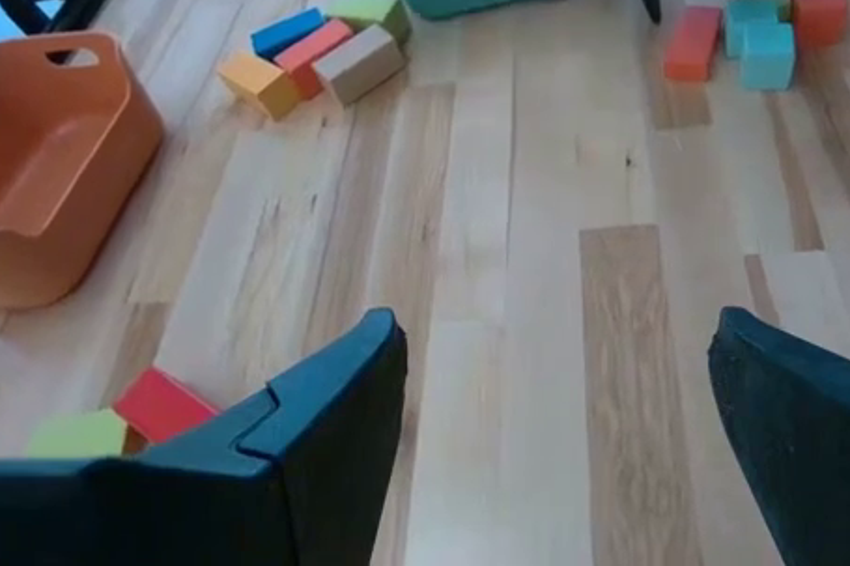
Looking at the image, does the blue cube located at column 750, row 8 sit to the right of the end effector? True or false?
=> true
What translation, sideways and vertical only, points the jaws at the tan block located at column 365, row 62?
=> left 0.115m, up 0.021m
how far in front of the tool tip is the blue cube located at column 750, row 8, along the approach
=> 0.344m
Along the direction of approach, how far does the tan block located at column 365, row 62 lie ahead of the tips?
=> 0.380m
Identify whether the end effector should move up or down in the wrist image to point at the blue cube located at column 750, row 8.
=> up
